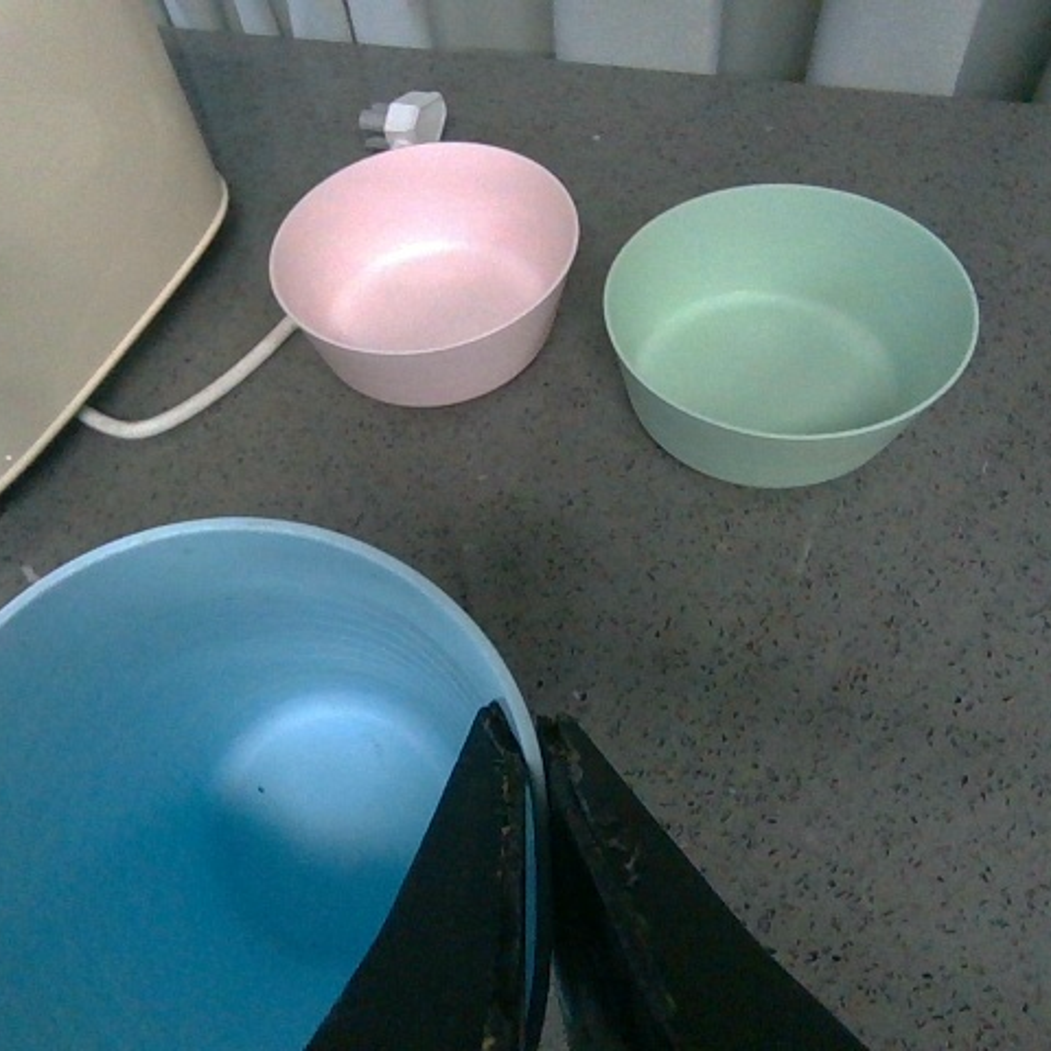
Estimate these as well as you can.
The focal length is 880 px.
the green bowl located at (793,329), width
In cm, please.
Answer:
~11.7 cm
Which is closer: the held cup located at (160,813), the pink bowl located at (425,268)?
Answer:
the held cup
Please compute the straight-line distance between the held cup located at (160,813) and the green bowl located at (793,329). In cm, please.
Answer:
~29.1 cm
